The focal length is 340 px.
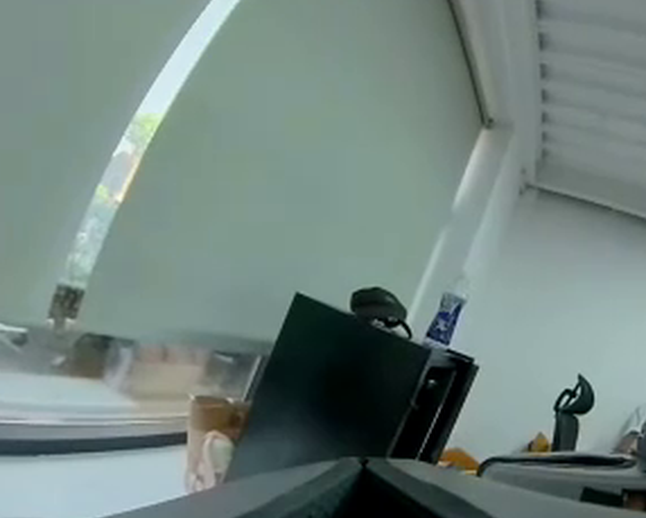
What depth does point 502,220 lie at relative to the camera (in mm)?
2443

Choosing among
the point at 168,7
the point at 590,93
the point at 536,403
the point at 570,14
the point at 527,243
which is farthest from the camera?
the point at 527,243

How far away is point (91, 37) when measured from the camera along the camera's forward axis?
50.4 cm

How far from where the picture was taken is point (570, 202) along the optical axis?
2.50m

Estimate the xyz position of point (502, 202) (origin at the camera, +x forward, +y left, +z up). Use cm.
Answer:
(229.4, -131.3, 43.6)

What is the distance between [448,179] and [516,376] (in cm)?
166.0

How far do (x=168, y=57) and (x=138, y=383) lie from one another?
39.59 inches

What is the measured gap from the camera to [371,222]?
1.37m

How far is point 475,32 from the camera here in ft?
4.95

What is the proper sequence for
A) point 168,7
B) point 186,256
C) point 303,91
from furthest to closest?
point 303,91, point 186,256, point 168,7

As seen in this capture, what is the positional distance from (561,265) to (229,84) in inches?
108.67

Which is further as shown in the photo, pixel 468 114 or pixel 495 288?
pixel 495 288

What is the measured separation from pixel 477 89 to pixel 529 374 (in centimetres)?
211.8

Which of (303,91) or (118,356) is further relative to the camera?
(118,356)

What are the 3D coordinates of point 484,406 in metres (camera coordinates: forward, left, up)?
(2.368, -1.277, -1.168)

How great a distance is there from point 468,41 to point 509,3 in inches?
11.48

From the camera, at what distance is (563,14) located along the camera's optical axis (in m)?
1.39

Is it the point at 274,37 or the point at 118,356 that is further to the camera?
the point at 118,356

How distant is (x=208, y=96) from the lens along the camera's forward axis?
0.71 meters

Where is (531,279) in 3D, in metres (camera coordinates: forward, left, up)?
(2.489, -1.716, -0.148)

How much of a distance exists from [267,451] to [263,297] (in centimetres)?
44.4

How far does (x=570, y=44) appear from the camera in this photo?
1535 millimetres

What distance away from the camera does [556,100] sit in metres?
1.99
